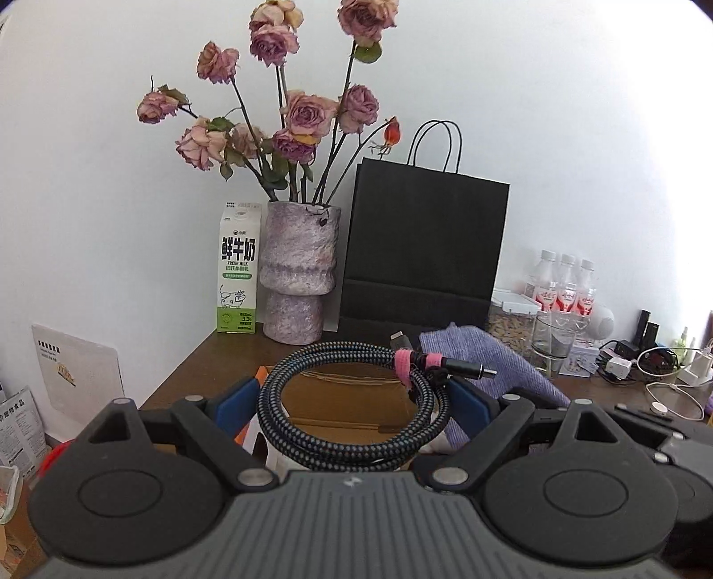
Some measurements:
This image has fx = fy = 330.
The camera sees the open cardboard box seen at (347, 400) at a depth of 35.7 cm.
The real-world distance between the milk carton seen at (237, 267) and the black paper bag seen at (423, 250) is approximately 31.6 cm.
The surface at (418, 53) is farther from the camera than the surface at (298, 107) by 15.1 cm.
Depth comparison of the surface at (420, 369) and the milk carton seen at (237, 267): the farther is the milk carton seen at (237, 267).
